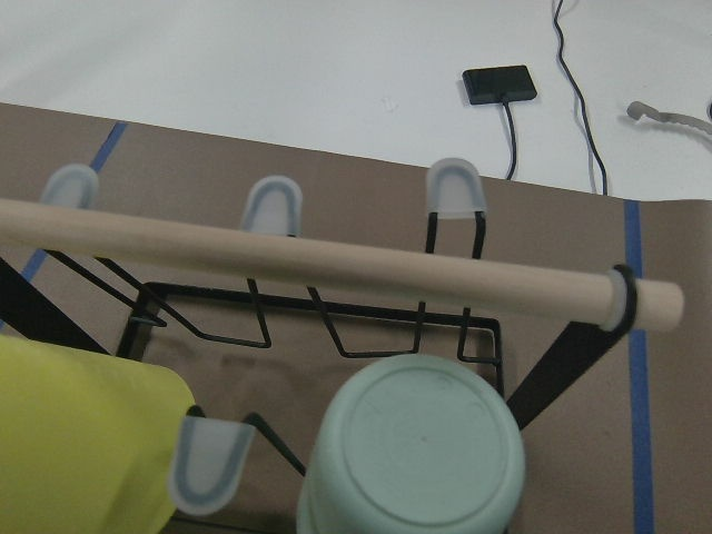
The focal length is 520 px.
[request] Could you estimate how far the point at (488, 381) is from the camera, in mm? Digits only.
[reply] 303
[request] Find the depth of the point at (422, 223). (in mm) Digits only.
[reply] 364
[request] Depth of the point at (45, 71) from the viewer, in mm? Digits only.
[reply] 607
[request] From the camera's point of view, how much farther is the point at (495, 128) than the point at (381, 276), in mm? Digits only.
[reply] 407
[request] In this picture, how far from the camera is the point at (470, 78), in mm? Digits only.
[reply] 571
[request] How far does the camera sit from the point at (696, 18), in mm? Digits only.
[reply] 635
[request] How far would I have to move to get from the point at (45, 71) to the point at (381, 276) in a straight line, in mm? Digits only.
[reply] 643
